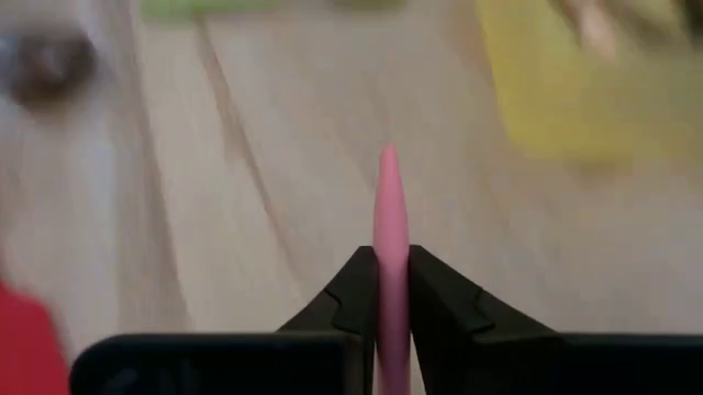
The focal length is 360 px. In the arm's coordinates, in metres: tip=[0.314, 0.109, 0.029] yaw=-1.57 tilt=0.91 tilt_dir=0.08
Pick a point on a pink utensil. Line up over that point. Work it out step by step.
Pink utensil: at (390, 237)
Going straight down, the gripper lands at: (388, 259)
Error right in the image ~ 0.001 m
Error up in the image ~ 0.003 m
Image right, in the arm's axes = (cos(yaw), sin(yaw)) = (cos(-1.57), sin(-1.57)) = (0.001, -1.000)
Image up, in the arm's axes = (-sin(yaw), cos(yaw)) = (1.000, 0.001)
Move = error right * image right + error up * image up = 0.001 * (0.001, -1.000) + 0.003 * (1.000, 0.001) = (0.003, -0.001) m
New position = tip + move = (0.314, 0.109) + (0.003, -0.001) = (0.317, 0.108) m
Length of the move = sqrt(0.003**2 + (-0.001)**2) = 0.003 m
Lined up before moving (within 0.02 m)? 0.003 < 0.02, so yes
